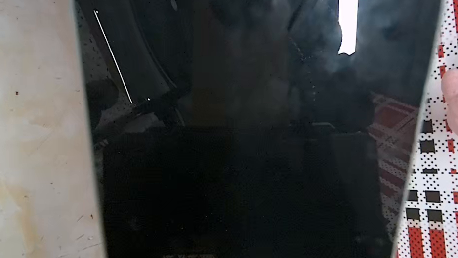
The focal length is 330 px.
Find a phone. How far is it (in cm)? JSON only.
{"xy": [258, 33], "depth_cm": 7.0}
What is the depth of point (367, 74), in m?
0.072
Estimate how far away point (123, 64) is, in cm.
7.0
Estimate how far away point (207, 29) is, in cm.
6.9
